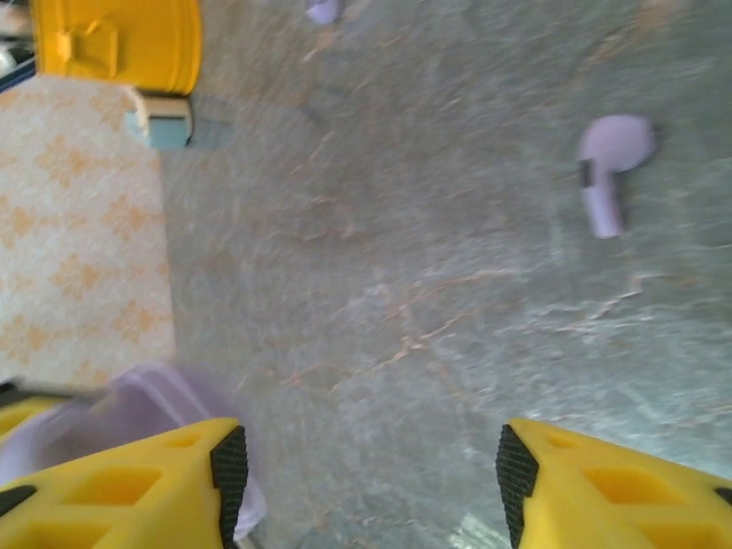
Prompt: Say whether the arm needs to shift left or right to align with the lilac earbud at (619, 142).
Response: Right

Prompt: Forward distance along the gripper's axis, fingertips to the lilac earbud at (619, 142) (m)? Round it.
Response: Around 0.05 m

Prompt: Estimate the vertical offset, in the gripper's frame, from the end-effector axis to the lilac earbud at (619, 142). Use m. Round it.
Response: 0.05 m up

